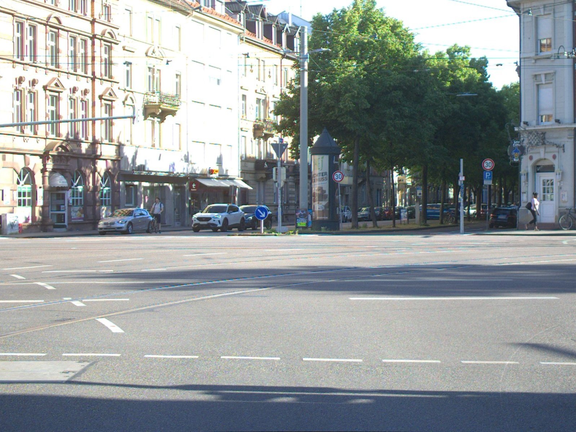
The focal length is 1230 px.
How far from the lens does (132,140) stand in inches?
3033

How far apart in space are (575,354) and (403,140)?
206 ft

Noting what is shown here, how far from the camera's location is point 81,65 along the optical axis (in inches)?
2802

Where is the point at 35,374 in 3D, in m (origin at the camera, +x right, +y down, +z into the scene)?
(-2.01, 1.25, 9.87)

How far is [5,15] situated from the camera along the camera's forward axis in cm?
6251

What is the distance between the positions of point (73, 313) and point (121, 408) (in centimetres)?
643

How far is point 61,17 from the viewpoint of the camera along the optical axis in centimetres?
6820

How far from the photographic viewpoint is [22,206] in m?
64.2

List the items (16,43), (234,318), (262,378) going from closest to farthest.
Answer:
1. (262,378)
2. (234,318)
3. (16,43)

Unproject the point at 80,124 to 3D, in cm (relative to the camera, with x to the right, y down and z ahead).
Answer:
(-1191, -525, 7108)

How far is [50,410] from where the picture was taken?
8271 millimetres

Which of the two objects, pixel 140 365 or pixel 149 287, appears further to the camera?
pixel 149 287

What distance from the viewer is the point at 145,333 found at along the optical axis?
12758 millimetres

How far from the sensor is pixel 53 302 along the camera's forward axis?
16319mm

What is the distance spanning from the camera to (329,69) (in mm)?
68904

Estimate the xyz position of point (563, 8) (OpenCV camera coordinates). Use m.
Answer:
(13.00, -9.70, 57.95)

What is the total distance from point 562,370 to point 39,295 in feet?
28.9

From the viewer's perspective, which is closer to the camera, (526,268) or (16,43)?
(526,268)

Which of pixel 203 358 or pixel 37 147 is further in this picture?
pixel 37 147

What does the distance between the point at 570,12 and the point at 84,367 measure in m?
50.9

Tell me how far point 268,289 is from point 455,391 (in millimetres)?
8952

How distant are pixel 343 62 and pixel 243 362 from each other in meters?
57.4

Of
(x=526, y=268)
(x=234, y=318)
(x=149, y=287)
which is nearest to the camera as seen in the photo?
(x=234, y=318)
